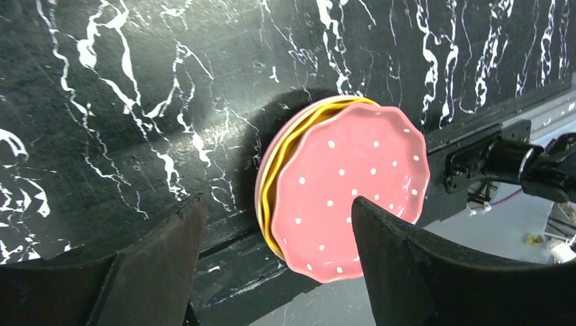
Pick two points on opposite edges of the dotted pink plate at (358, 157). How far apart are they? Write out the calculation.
Real span ≈ 18.7 cm
Opposite edges: (283, 253), (412, 126)
Span in pixels = √((412 − 283)² + (253 − 126)²) = 181 px
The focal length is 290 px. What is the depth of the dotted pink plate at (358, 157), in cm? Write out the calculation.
Distance from the camera = focal length × real span ÷ span in pixels = 290 × 18.7 ÷ 181 = 30.0 cm
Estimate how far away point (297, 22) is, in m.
0.290
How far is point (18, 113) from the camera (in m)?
0.219
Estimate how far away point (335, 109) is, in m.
0.282
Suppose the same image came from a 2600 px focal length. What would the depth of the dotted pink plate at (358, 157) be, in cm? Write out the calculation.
Distance from the camera = focal length × real span ÷ span in pixels = 2600 × 18.7 ÷ 181 = 268.6 cm
